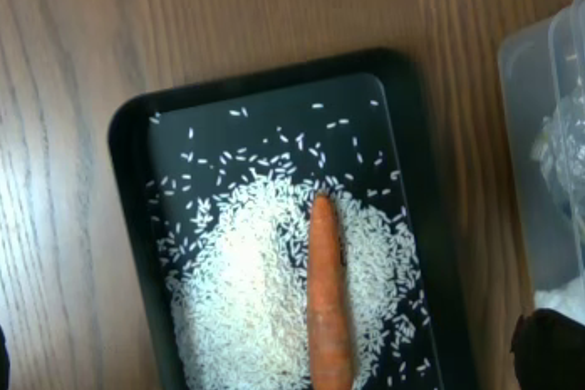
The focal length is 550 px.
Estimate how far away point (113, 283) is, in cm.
35.2
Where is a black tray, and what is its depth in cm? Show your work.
Position in the image: (133, 184)
Edge pixels: (145, 305), (451, 244)
Apparent size = √((451 − 145)² + (305 − 244)²) = 312 px
Real size ≈ 20.5 cm
Distance = focal length × real size / apparent size = 550 × 20.5 / 312 = 36.1 cm
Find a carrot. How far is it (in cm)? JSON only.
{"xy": [329, 300], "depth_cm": 34.7}
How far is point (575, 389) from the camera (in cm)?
8.0
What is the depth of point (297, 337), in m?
0.36
